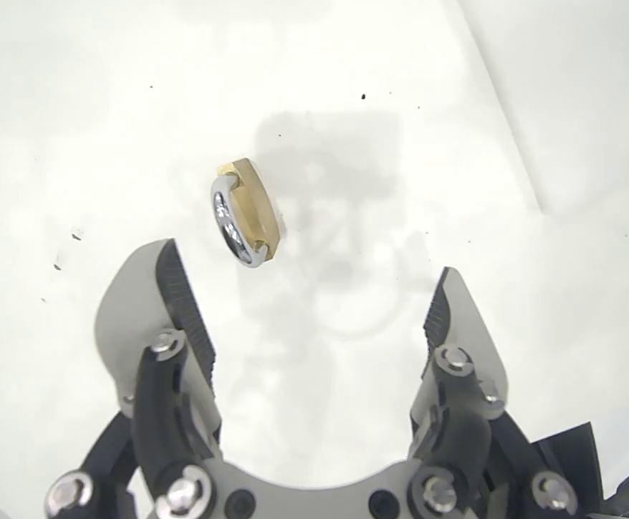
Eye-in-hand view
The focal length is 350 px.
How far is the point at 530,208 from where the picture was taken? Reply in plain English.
The depth is 175 mm.

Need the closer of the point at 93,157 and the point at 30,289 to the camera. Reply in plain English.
Going with the point at 93,157.

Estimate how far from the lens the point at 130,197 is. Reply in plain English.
Estimated at 176 mm.

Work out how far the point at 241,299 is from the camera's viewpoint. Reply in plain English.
196 mm from the camera.

